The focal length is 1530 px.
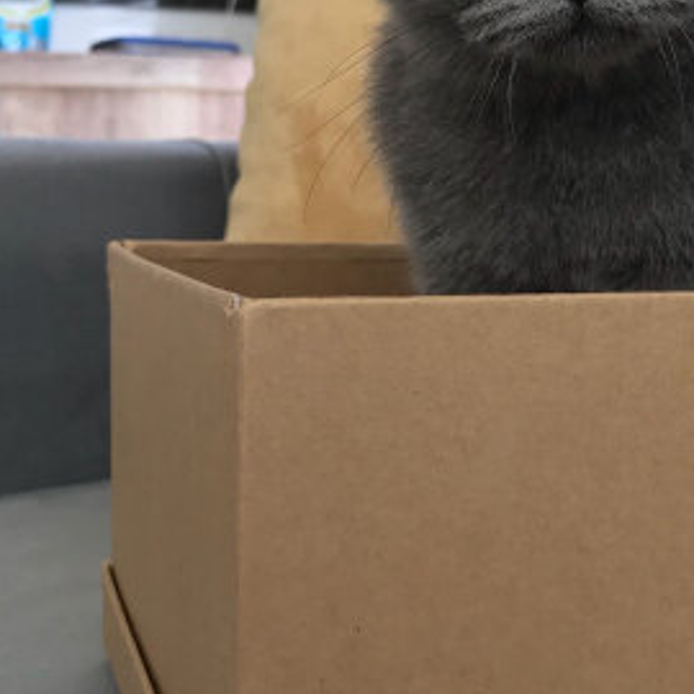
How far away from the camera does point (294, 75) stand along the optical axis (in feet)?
4.17

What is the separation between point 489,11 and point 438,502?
25 cm

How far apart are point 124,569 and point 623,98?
1.04ft

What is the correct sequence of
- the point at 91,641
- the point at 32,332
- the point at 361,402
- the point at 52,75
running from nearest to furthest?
the point at 361,402, the point at 91,641, the point at 32,332, the point at 52,75

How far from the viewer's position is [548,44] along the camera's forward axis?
2.03 ft

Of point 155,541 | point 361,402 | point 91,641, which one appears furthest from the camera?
point 91,641

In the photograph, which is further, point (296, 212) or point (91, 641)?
point (296, 212)

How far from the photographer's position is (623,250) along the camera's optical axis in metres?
0.67

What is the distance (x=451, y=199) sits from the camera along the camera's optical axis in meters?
0.73

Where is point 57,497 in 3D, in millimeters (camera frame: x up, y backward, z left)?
(-107, -1102, 205)

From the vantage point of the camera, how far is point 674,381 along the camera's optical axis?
45 cm

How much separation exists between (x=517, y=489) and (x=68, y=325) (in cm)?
73

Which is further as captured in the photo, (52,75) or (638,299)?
(52,75)

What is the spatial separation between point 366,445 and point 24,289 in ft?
2.36

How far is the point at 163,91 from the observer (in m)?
2.32

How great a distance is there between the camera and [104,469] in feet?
3.88

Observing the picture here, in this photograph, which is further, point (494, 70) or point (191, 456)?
point (494, 70)

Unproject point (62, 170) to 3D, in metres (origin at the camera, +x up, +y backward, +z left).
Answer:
(0.13, -1.15, 0.21)

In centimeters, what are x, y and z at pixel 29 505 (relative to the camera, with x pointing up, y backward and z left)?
(-11, -108, 22)

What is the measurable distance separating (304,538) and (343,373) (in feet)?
0.16

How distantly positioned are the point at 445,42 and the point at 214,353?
28 cm

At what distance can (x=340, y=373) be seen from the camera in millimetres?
429

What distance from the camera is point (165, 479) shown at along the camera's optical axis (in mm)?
563
